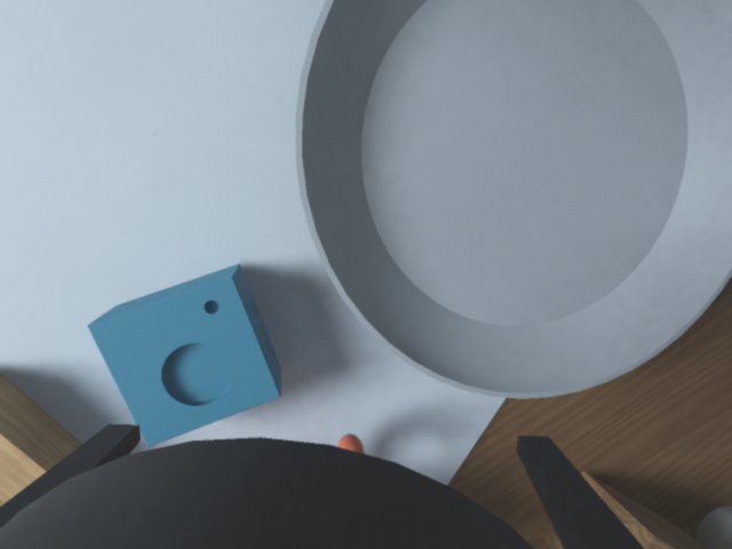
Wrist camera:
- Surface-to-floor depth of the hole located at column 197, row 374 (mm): 4 mm
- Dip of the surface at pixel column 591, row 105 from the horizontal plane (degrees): 0°
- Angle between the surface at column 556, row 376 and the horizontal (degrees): 43°
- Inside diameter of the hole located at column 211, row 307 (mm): 6 mm
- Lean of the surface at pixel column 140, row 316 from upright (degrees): 89°
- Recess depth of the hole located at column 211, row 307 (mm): 3 mm
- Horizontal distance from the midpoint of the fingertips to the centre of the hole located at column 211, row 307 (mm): 41 mm
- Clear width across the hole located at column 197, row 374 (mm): 30 mm
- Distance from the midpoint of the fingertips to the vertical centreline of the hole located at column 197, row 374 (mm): 54 mm
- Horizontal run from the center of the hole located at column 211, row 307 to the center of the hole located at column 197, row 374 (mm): 32 mm
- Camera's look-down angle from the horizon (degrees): 75°
